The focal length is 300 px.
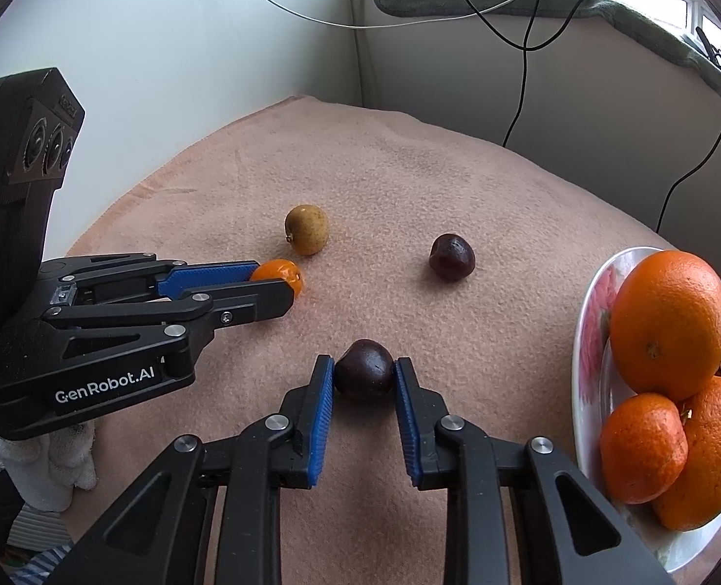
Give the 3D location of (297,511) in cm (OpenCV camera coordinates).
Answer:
(-2.5, 8.8, 9.5)

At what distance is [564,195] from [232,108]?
366 mm

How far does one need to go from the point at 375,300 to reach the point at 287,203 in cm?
10.6

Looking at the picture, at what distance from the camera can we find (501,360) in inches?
4.99

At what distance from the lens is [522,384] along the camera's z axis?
4.65 inches

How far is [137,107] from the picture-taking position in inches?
7.81

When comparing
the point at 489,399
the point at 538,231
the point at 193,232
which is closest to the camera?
the point at 489,399

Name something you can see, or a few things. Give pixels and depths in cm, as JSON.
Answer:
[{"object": "peach-coloured fleece blanket", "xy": [407, 176], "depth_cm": 21.1}, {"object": "brown kiwi-like fruit", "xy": [307, 229], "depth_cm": 16.2}]

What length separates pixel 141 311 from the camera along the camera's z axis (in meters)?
0.08

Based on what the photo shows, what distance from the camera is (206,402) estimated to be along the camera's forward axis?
0.12 metres

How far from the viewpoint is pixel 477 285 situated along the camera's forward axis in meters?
0.15

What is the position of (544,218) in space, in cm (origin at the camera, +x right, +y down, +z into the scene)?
(12.6, -5.0, 17.4)

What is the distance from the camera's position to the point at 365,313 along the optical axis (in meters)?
0.15

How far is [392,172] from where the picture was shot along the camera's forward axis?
216 mm

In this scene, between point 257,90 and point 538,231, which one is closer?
point 538,231

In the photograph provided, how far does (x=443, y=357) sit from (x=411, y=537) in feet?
0.27

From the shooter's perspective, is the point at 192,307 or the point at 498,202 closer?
the point at 192,307

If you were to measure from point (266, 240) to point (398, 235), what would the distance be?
0.276ft
